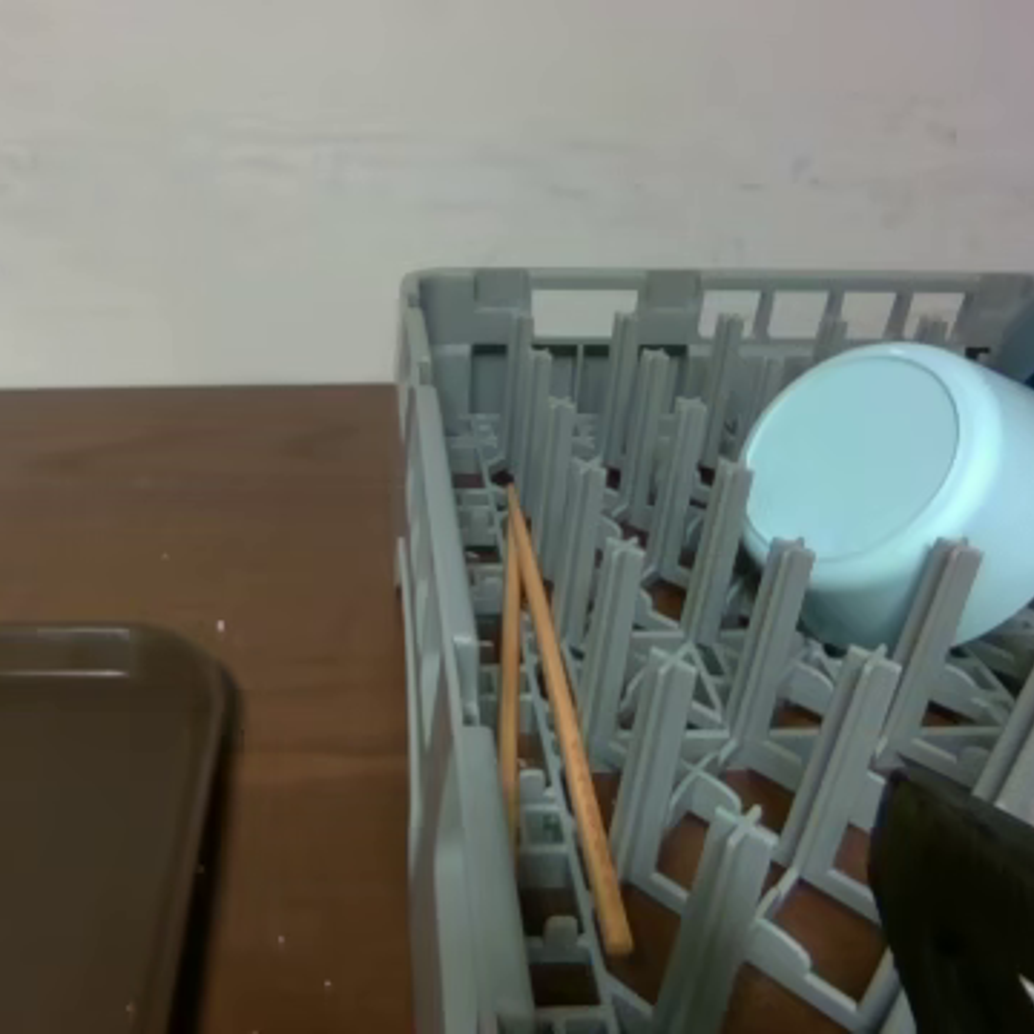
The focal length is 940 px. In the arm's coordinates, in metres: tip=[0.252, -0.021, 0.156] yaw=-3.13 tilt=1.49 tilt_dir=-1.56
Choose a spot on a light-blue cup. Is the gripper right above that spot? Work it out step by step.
Light-blue cup: pixel (911, 455)
Going straight down, the gripper lands: below the picture
Offset right in the picture: about 0.173 m
Offset up in the picture: about 0.220 m
Picture right, in the arm's axes = (cos(yaw), sin(yaw)) = (cos(-3.13), sin(-3.13)) = (-1.000, -0.012)
Picture up, in the arm's axes = (-sin(yaw), cos(yaw)) = (0.012, -1.000)
Move = offset right * picture right + offset up * picture up = 0.173 * (-1.000, -0.012) + 0.220 * (0.012, -1.000) = (-0.170, -0.222) m
New position = tip + move = (0.252, -0.021) + (-0.170, -0.222) = (0.082, -0.243) m
Length of the move = sqrt((-0.170)^2 + (-0.222)^2) = 0.280 m
Lined up (within 0.02 m)? 0.280 >= 0.02, so no
